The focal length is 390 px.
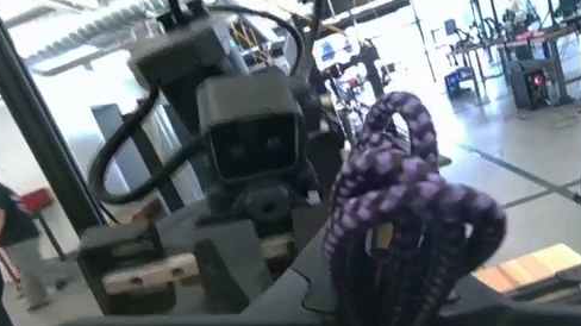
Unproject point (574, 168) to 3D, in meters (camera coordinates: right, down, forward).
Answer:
(2.176, 0.040, 2.767)

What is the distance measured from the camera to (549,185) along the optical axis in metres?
2.685

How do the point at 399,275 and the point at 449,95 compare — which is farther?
the point at 449,95

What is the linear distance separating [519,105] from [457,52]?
104.5 cm

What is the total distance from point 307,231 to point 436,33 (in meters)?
5.337

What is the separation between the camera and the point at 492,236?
0.186ft

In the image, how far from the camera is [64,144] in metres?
0.582

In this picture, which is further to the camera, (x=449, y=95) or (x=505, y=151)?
(x=449, y=95)

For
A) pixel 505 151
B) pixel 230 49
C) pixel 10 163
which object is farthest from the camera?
pixel 10 163

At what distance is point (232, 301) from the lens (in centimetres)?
17.6

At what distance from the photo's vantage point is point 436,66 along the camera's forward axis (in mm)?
4971

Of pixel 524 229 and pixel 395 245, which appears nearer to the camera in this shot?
pixel 395 245

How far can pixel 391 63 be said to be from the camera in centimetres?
505.7

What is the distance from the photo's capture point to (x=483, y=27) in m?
4.700

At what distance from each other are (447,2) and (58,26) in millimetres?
4497

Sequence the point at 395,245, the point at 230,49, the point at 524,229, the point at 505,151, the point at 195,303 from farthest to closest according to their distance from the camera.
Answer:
the point at 505,151 → the point at 524,229 → the point at 230,49 → the point at 195,303 → the point at 395,245

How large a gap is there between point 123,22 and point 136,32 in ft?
1.030

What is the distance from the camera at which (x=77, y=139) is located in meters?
5.037

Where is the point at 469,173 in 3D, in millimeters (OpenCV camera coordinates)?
(1668, 94, 3456)

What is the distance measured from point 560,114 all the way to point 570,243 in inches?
100.76

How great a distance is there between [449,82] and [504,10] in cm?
105.9

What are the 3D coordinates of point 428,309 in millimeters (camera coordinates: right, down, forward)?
(23, 24, 61)

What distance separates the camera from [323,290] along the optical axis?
0.065 metres
